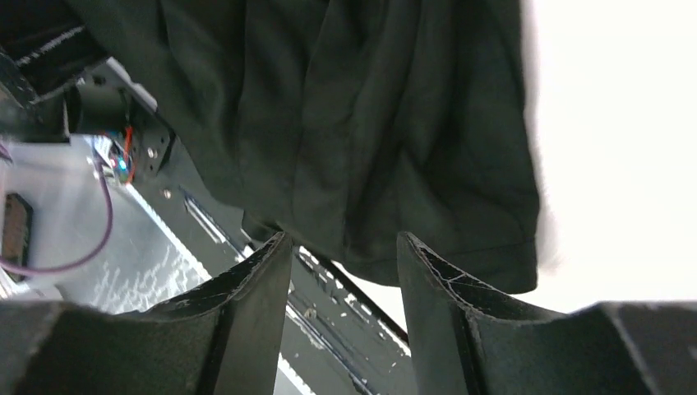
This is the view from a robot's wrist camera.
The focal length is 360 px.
Operator: Robot, how far are your fingertips from the plain black garment at (x=342, y=103)? Report lengths in inches.
Robot: approx. 4.5 inches
